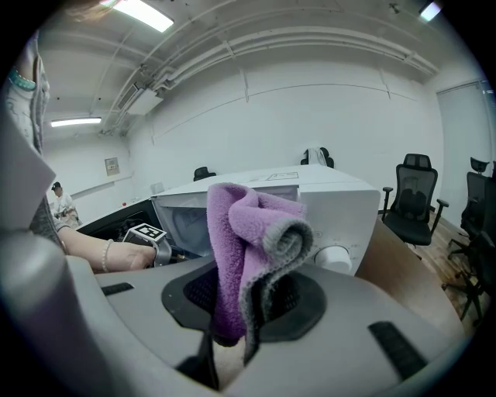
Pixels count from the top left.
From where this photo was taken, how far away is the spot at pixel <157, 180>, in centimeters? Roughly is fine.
270 centimeters
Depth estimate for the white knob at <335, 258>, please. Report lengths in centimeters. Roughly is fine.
9 centimeters
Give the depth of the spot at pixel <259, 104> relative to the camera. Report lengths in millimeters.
1582 millimeters
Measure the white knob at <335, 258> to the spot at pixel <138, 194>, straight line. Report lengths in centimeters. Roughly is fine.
482 centimeters
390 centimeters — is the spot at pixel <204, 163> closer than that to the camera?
yes
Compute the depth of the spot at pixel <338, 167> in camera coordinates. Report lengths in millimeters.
1519 millimeters
